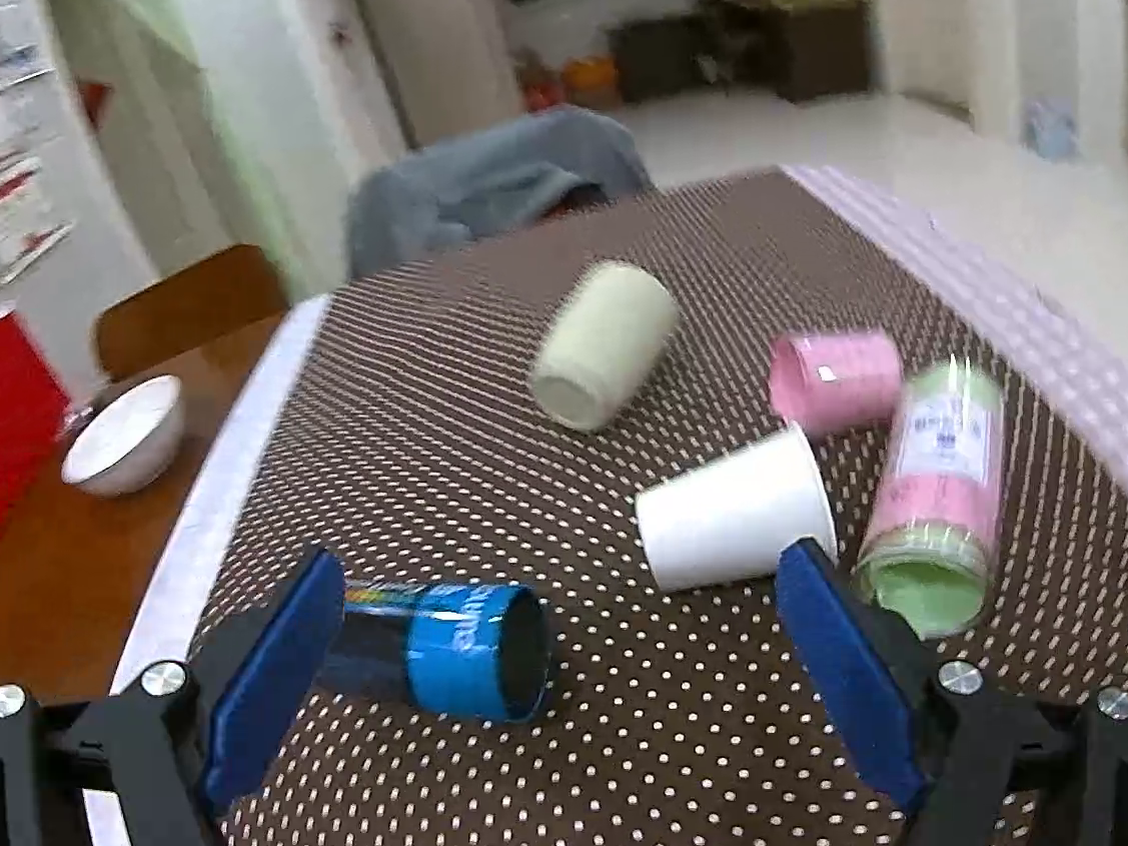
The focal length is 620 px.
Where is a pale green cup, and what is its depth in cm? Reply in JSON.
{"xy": [604, 347], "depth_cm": 39.4}
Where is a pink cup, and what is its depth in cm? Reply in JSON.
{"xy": [839, 377], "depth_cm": 32.2}
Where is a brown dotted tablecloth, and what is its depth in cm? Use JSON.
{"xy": [553, 818], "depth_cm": 21.9}
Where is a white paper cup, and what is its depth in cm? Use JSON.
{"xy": [739, 523], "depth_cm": 26.5}
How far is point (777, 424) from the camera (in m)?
0.38
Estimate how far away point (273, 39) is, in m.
1.84
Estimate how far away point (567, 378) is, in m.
0.38
